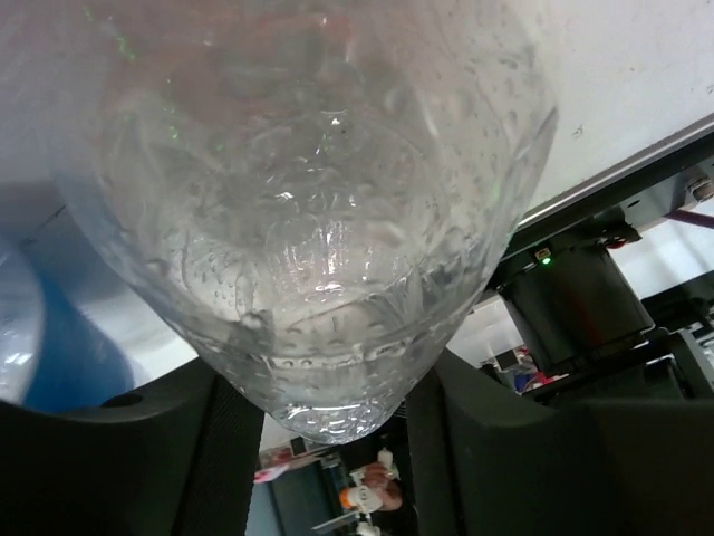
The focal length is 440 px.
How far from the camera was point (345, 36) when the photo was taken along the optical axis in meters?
0.084

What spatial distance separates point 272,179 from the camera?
0.094 m

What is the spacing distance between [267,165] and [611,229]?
22.4cm

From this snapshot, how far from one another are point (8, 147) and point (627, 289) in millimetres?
247

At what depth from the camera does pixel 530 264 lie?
229 millimetres

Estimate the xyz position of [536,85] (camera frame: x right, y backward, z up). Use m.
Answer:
(0.052, -0.126, 0.055)

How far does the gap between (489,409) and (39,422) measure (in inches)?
2.37

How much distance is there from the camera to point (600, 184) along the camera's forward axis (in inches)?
8.42

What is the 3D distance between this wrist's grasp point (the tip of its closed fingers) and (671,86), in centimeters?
14.6

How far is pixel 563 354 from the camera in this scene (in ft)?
0.721

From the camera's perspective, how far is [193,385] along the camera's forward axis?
8.5 cm

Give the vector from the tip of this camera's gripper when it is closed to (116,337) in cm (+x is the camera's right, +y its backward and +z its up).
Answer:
(-9.1, -2.6, -0.9)

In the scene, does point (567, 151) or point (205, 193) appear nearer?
point (205, 193)

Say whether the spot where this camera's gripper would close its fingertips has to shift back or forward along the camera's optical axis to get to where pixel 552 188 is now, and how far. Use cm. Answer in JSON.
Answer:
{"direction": "forward", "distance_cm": 4.7}

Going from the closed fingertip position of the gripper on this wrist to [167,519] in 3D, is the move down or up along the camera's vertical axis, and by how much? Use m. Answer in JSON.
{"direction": "down", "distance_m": 0.023}

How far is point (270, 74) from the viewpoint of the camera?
8.5 cm

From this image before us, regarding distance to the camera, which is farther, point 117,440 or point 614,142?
point 614,142

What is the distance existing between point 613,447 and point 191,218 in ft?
0.285

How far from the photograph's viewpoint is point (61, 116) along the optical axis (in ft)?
0.274

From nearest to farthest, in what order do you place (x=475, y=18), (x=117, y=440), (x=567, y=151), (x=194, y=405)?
(x=117, y=440)
(x=194, y=405)
(x=475, y=18)
(x=567, y=151)

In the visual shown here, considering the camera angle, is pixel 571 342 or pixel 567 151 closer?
pixel 567 151

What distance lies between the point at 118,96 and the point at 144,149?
1.1cm

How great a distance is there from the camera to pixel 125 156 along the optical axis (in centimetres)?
9.2

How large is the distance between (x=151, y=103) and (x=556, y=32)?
0.326 ft

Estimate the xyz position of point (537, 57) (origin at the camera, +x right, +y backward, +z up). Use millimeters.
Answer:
(48, -117, 58)

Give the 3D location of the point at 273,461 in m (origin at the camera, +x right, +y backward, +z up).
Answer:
(-0.163, -0.848, -0.365)

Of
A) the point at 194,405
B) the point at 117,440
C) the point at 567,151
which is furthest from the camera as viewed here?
the point at 567,151
